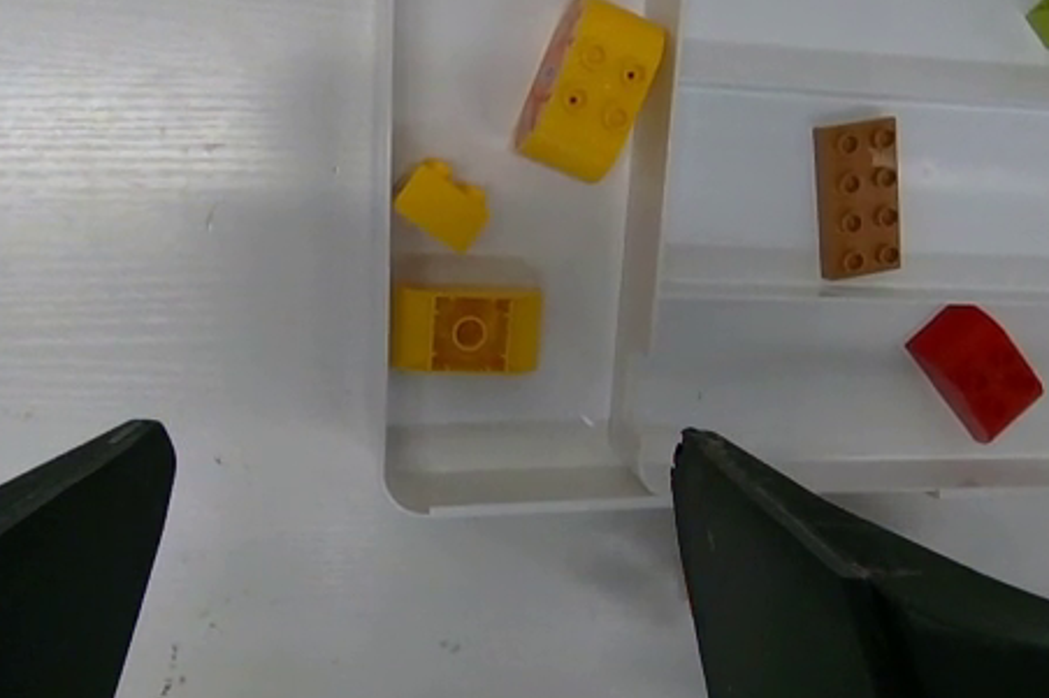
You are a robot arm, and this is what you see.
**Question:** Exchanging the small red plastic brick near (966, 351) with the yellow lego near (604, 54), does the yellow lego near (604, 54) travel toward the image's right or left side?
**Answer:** Right.

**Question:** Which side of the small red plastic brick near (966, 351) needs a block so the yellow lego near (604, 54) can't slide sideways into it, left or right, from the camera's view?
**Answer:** Left.

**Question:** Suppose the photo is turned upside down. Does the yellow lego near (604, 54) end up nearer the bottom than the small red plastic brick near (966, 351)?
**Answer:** Yes.

